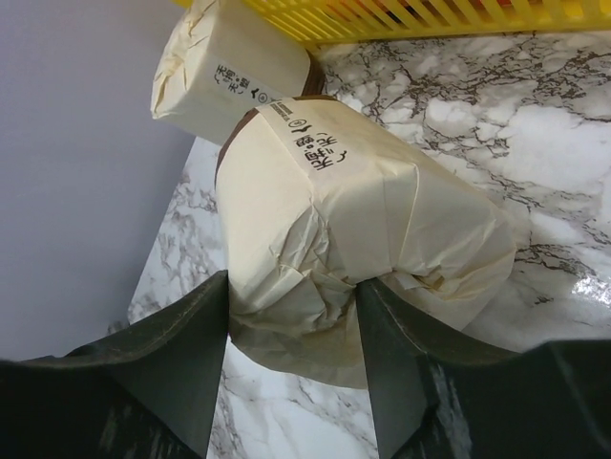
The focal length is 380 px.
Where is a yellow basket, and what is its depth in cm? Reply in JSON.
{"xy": [312, 21], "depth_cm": 29.7}
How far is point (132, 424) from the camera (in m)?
0.07
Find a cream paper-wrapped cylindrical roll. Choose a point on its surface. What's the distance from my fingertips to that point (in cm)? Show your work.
Where the fingertips would meet: at (292, 281), depth ~ 14.9 cm
Cream paper-wrapped cylindrical roll: at (227, 62), depth ~ 28.1 cm
Ahead = object depth - fingertip depth = 28.1 - 14.9 = 13.2 cm
Right of the fingertips ~ -5.5 cm
Down from the fingertips ~ -14.7 cm
Total distance = sqrt(ahead**2 + right**2 + down**2) = sqrt(13.2**2 + (-5.5)**2 + (-14.7)**2) = 20.5 cm
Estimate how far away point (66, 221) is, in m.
0.51
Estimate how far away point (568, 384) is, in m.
0.04
